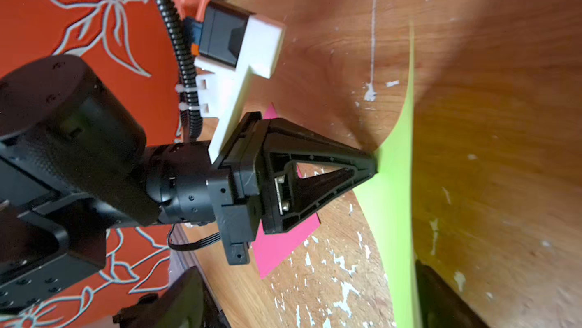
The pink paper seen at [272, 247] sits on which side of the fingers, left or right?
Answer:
left
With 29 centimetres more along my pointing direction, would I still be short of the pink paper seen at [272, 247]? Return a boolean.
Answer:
false
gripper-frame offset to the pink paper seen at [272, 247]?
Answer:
left by 4.3 centimetres / down by 17.2 centimetres / forward by 16.4 centimetres
